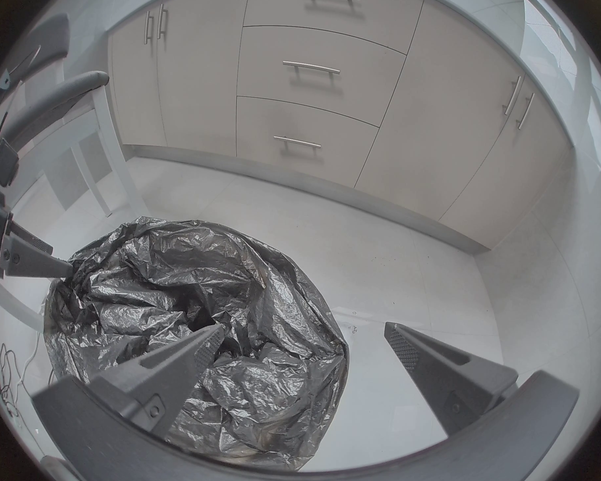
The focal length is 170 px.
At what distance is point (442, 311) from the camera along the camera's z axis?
0.446 meters

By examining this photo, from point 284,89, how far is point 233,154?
0.999 ft

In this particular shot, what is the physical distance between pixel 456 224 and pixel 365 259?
1.490ft

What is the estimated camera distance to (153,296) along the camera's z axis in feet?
0.407

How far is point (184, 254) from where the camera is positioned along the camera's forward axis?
0.151m

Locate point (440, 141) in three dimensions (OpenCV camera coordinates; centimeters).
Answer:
(42.2, -29.6, 37.9)

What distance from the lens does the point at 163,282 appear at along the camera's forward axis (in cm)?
13.1

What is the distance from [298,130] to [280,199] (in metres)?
0.257

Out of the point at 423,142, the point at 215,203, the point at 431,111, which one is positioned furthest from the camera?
the point at 215,203

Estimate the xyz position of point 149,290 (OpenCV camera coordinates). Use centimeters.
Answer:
(-14.3, 4.7, 12.5)

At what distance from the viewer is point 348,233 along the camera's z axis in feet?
1.933

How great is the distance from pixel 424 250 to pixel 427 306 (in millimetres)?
263

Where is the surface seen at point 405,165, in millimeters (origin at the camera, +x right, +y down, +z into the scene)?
(338, -240, 470)

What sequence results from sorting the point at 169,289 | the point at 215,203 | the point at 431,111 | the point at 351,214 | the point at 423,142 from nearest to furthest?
the point at 169,289 → the point at 431,111 → the point at 423,142 → the point at 215,203 → the point at 351,214

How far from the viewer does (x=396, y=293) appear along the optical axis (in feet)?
1.523

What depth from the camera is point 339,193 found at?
0.672m

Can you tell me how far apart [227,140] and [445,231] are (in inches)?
39.84

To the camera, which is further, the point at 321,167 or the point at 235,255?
the point at 321,167

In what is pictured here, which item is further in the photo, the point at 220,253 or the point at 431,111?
the point at 431,111

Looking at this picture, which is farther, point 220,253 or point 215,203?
point 215,203

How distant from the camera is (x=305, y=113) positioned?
43.4cm

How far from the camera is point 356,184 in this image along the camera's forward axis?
567 millimetres

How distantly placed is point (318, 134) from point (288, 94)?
0.148 metres
